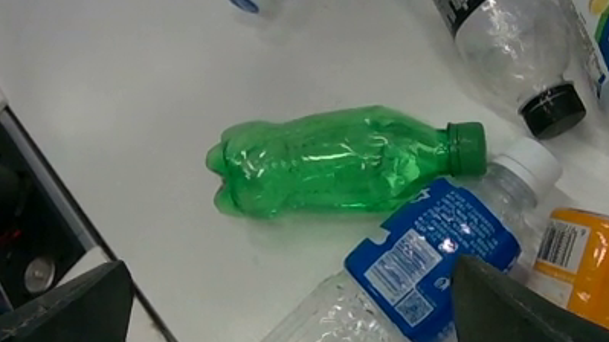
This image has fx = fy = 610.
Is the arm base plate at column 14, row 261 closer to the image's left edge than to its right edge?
Yes
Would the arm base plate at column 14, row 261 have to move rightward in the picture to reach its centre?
Yes
